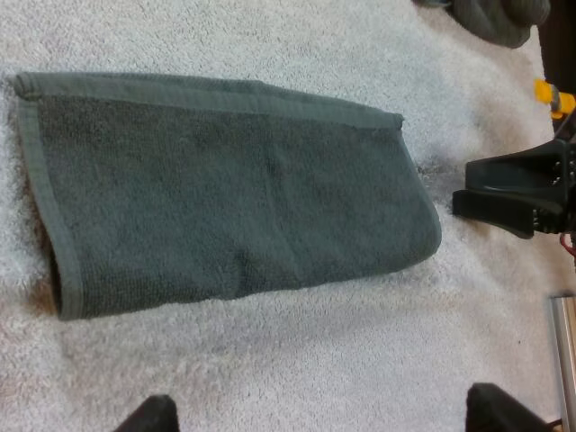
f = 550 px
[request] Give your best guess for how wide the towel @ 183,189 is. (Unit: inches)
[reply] 5
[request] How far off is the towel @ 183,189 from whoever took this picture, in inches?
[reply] 12
